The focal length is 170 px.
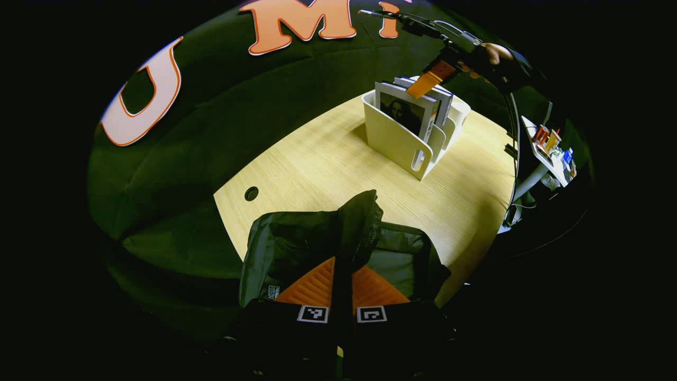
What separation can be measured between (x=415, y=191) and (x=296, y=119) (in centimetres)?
49.9

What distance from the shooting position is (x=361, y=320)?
2.26 inches

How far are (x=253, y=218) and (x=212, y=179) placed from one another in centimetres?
23.9

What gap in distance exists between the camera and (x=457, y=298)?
265 mm

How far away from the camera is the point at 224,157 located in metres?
0.46

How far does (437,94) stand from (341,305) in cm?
45.4

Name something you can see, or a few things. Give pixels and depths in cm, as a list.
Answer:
- schoolbag (296, 245): 33.5 cm
- bench (322, 158): 52.9 cm

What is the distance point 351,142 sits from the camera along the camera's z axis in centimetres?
54.6

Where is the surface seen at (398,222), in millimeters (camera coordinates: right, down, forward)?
(153, 83, 396)

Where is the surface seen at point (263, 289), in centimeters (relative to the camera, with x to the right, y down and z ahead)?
(-15.7, 23.4, 28.3)

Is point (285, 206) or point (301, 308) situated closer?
point (301, 308)

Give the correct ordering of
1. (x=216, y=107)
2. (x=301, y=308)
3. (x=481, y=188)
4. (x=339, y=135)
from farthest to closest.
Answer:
(x=339, y=135)
(x=481, y=188)
(x=216, y=107)
(x=301, y=308)

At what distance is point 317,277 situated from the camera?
0.344 feet

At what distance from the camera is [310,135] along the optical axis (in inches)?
23.26

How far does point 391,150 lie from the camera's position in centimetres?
44.9

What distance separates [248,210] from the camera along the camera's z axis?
47.8 centimetres

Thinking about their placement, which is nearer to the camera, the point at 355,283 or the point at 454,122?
the point at 355,283

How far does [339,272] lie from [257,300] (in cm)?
6.5
